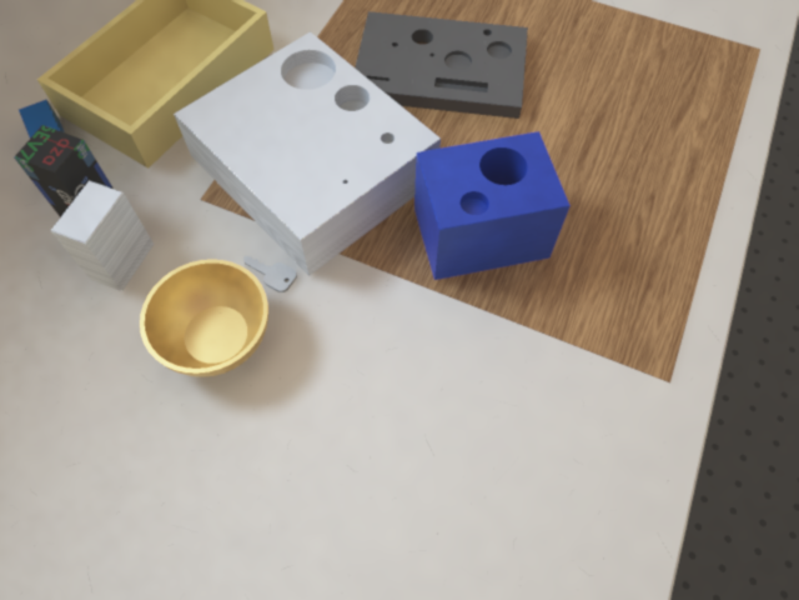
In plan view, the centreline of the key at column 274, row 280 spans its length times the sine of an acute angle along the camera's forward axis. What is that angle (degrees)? 31 degrees
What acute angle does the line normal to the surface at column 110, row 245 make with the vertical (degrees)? 90 degrees
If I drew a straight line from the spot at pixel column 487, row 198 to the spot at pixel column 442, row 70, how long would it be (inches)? 7.5 inches
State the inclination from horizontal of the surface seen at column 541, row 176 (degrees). 0 degrees
